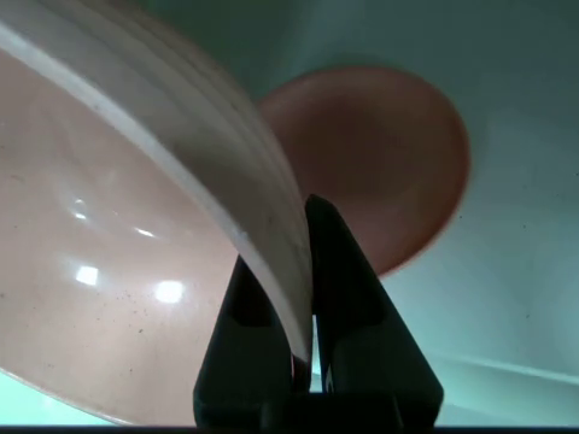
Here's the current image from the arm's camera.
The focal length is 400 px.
Operator: Would you say the spot at <524, 412> is behind the spot at <561, 162>, depth-wise, from the camera's view? (yes/no)
Robot: No.
Operator: Would you say the spot at <471, 115> is behind the spot at <403, 40>, depth-wise, from the camera's view? (yes/no)
Robot: No.
Operator: Where along the depth axis is the spot at <514, 99>, counting from the camera? Tell me briefly.
Robot: 8.5 in.
Operator: Camera distance of the spot at <428, 82>? Tell me briefly.
Robot: 8.9 in from the camera.
Operator: How far back from the lens is the spot at <417, 238>? Tell me briefly.
Robot: 8.0 in.
Operator: how far is the spot at <428, 82> from the spot at <524, 412> in real life
Tell me briefly.
Robot: roughly 6.7 in
